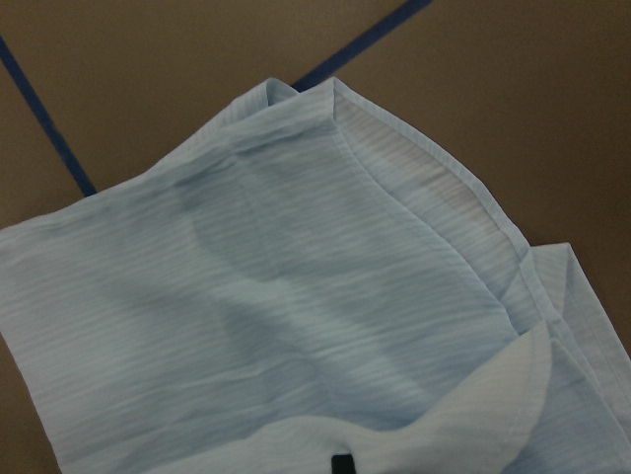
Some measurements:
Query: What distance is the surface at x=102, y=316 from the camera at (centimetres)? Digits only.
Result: 32.6
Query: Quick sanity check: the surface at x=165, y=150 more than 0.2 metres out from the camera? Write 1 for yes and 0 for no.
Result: 1
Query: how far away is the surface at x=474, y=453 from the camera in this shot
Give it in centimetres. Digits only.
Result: 20.3
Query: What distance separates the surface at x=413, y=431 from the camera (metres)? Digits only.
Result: 0.204
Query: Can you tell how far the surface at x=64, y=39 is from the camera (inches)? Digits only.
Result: 13.0
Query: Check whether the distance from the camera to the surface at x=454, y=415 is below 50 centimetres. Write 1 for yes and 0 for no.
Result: 1
